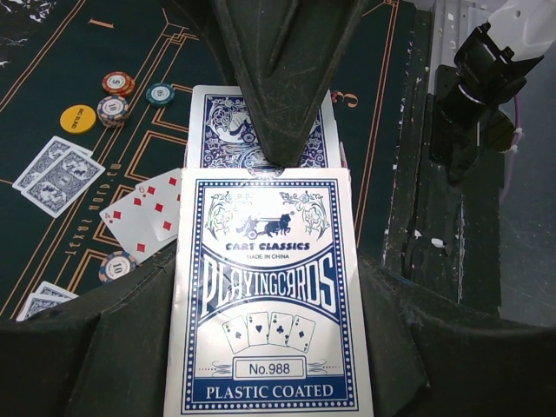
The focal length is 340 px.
Tell me whether the thin playing card at column 70, row 175 sits left of the fingers. Return a boolean. true
Would the thin playing card at column 70, row 175 remain out ahead of the end effector after it moves 0.51 m forward? Return a boolean. false
